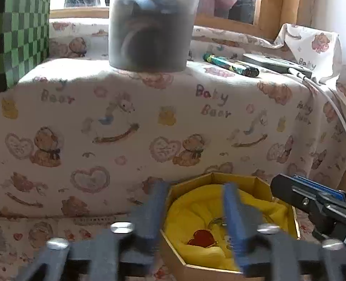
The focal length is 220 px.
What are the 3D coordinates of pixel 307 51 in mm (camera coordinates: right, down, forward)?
(205, -136, 271)

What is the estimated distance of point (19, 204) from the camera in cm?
17.7

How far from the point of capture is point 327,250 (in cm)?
5.9

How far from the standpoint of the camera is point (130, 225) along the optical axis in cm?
8.1

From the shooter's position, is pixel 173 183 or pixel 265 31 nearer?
pixel 173 183

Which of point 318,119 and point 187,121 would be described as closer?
point 187,121

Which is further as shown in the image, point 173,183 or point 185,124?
point 173,183

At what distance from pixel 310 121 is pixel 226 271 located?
198mm

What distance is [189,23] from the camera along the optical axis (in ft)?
0.571

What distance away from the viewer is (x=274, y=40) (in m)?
0.336

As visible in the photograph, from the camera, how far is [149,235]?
0.246 ft

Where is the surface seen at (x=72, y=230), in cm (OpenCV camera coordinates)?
(-9.9, 8.8, 18.6)

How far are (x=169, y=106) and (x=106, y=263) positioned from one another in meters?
0.133

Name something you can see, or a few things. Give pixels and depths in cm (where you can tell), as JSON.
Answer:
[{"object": "pen", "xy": [230, 64], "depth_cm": 22.0}, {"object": "small metal ring", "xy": [217, 222]}, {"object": "white cable", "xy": [345, 125]}, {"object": "grey tub", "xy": [151, 30], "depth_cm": 16.0}]

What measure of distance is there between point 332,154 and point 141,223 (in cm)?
33.4

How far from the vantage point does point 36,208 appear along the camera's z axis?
0.185 metres

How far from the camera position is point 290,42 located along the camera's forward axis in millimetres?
292

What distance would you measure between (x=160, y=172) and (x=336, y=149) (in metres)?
0.279
